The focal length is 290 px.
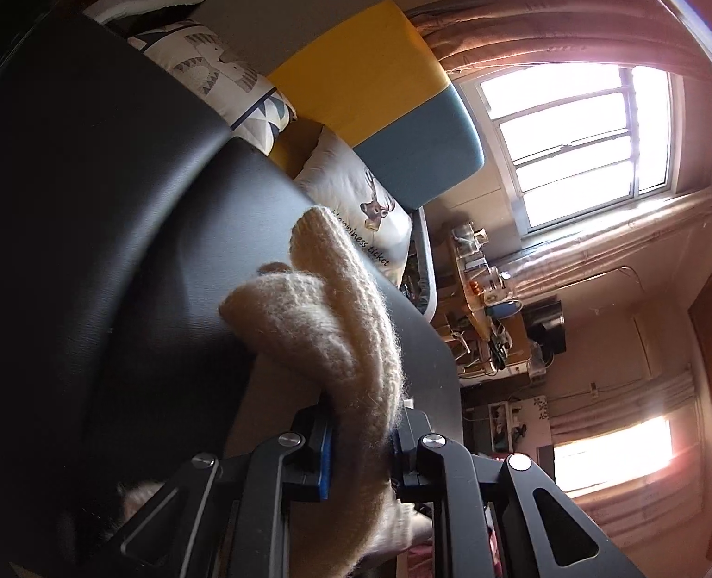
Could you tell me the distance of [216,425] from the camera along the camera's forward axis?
21.4 centimetres

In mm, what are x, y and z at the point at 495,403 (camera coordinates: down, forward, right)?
(1097, 2403, 1369)

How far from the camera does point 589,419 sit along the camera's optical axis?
1.912 meters

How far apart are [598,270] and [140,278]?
84.03 inches

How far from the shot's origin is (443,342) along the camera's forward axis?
2.679 feet

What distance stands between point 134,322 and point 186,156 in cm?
20.0

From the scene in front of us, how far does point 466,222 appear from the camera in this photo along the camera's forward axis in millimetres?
1488

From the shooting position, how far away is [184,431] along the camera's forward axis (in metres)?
0.188

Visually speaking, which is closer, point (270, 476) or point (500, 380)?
point (270, 476)

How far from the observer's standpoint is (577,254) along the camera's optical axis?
133.9 centimetres

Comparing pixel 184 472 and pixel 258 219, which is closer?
pixel 184 472

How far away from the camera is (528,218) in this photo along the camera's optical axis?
1489 millimetres

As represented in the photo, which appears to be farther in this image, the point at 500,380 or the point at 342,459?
the point at 500,380

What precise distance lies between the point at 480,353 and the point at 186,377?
186.8 cm

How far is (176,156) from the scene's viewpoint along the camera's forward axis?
0.255 m

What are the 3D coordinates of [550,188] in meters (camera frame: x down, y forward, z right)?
(-0.609, 1.312, 1.122)

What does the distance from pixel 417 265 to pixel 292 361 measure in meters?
0.935
